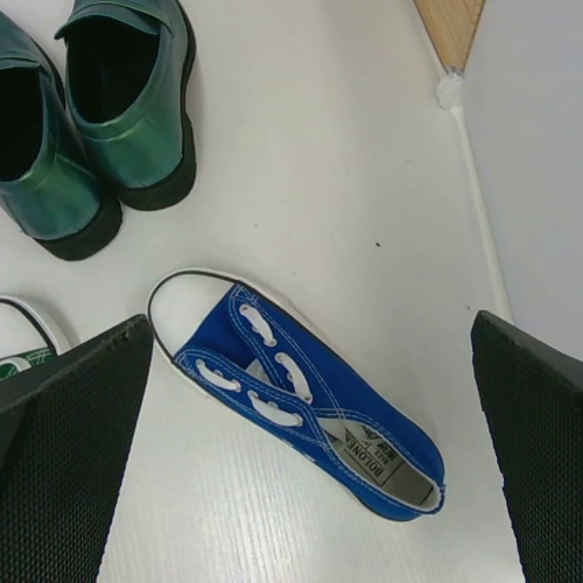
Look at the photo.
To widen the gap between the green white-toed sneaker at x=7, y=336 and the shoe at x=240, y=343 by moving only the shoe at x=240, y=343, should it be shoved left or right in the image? Right
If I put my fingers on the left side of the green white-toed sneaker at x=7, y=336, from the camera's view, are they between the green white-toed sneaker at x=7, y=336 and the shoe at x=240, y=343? No
